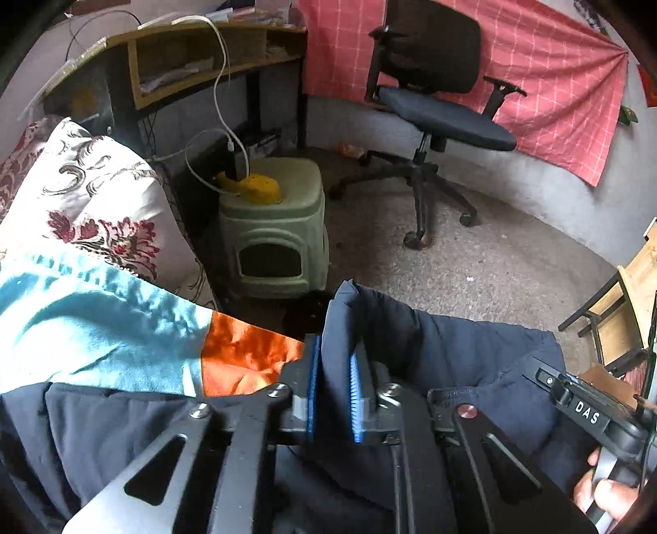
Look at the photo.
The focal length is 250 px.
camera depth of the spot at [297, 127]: 121 cm
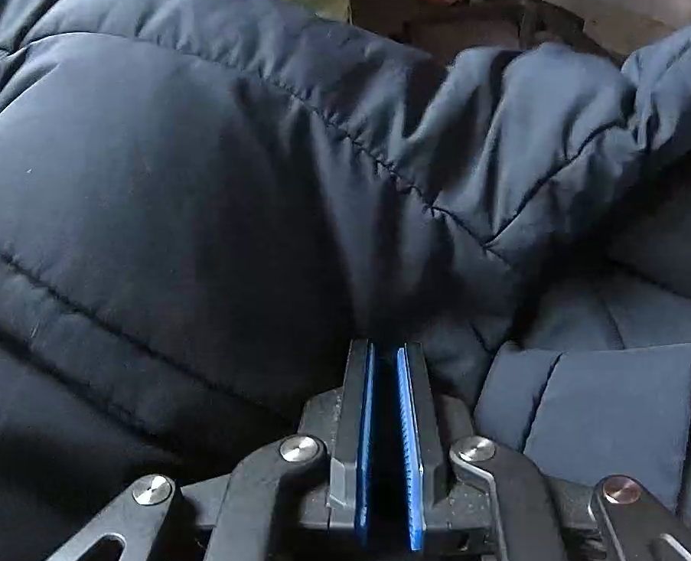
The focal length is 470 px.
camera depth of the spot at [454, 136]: 11 cm
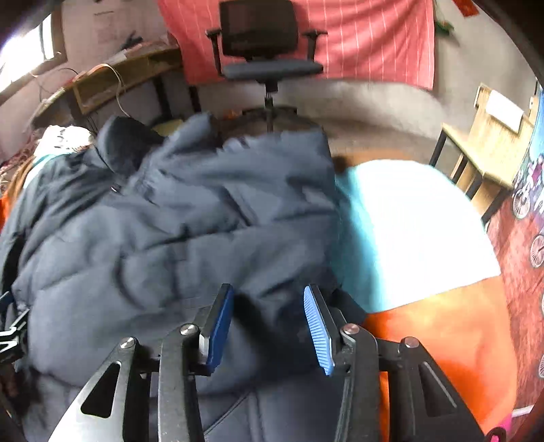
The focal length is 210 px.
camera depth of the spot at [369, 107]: 123 cm
